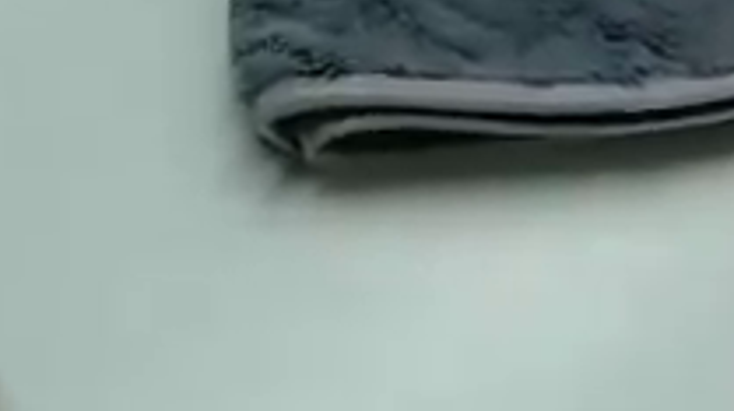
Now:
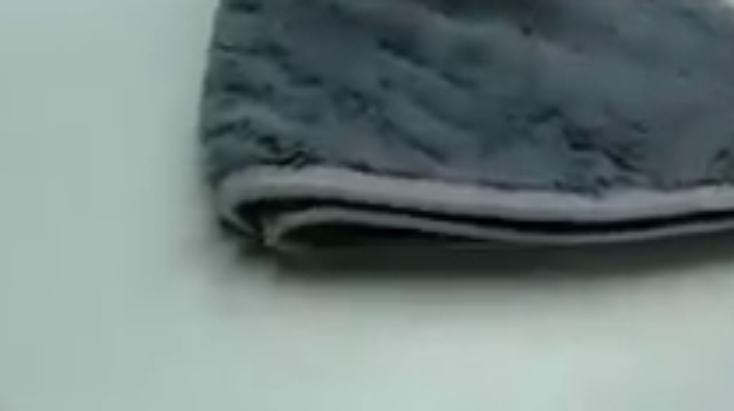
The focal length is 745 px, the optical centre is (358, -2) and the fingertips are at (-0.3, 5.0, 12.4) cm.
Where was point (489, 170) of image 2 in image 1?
[526, 66]
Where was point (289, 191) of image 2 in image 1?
[327, 102]
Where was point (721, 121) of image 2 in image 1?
out of view
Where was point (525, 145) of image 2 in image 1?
[559, 39]
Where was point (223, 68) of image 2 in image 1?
out of view
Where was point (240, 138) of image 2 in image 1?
[273, 53]
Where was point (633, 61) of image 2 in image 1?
out of view
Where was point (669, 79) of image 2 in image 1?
out of view
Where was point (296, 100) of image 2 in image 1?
[324, 12]
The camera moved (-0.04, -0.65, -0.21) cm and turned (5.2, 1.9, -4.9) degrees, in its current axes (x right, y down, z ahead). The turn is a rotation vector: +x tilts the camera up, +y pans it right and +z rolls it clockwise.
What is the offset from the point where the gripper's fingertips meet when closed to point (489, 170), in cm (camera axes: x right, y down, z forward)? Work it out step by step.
Same point in image 1: (526, 66)
Lens distortion: too large to triangulate
Depth ~ 16.9 cm
Right of the camera ~ 3.1 cm
Down from the camera ~ 4.0 cm
From the fingertips = (right, down, depth) - fingertips = (3.1, 4.0, 16.9) - (-0.3, 5.0, 12.4) = (3.4, -1.0, 4.5) cm
Would the fingertips close on that exact spot? no
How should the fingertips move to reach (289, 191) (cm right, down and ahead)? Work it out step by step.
Same point in image 1: (327, 102)
Lens distortion: too large to triangulate
Depth ~ 15.7 cm
Right of the camera = (x - centre x) * depth / focal length = (289 - 358) * 15.7 / 745 = -1.5 cm
Down from the camera = (y - centre y) * depth / focal length = (191 - (-2)) * 15.7 / 745 = 4.1 cm
From the fingertips = (right, down, depth) - fingertips = (-1.5, 4.1, 15.7) - (-0.3, 5.0, 12.4) = (-1.2, -0.9, 3.3) cm
Would the fingertips close on that exact spot? no
